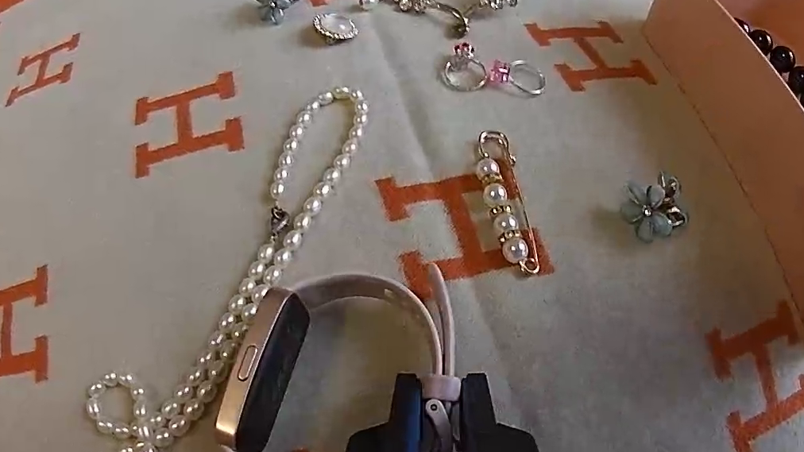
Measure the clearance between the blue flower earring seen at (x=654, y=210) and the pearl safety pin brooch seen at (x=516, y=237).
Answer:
3.3 centimeters.
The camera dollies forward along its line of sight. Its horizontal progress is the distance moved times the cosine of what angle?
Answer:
62°.
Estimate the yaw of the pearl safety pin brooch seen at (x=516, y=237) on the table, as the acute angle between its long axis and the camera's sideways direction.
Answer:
84°.
